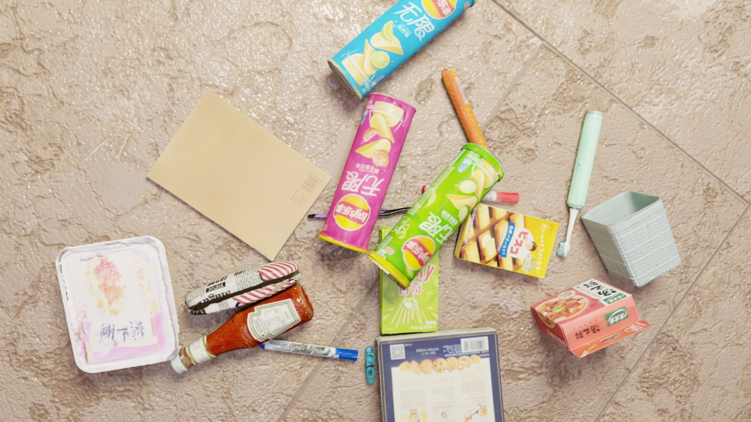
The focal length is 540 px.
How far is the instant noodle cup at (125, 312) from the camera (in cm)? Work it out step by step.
Endpoints: (108, 241), (128, 368)
True span: about 17.5 cm
Apparent span = sqrt((128 - 108)^2 + (368 - 241)^2) = 129 px
Depth = focal length * true span / apparent span = 540 * 17.5 / 129 = 73.3 cm
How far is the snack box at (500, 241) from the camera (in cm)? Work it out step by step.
Endpoints: (460, 228), (552, 251)
True span: about 14.2 cm
Apparent span = sqrt((552 - 460)^2 + (251 - 228)^2) = 95 px
Depth = focal length * true span / apparent span = 540 * 14.2 / 95 = 80.7 cm
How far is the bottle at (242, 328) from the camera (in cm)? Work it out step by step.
Endpoints: (171, 364), (309, 299)
True span: about 21.5 cm
Apparent span = sqrt((309 - 171)^2 + (364 - 299)^2) = 153 px
Depth = focal length * true span / apparent span = 540 * 21.5 / 153 = 75.9 cm
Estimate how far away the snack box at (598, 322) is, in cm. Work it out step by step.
Endpoints: (546, 333), (631, 295)
True span: about 13.6 cm
Apparent span = sqrt((631 - 546)^2 + (333 - 295)^2) = 93 px
Depth = focal length * true span / apparent span = 540 * 13.6 / 93 = 79.0 cm
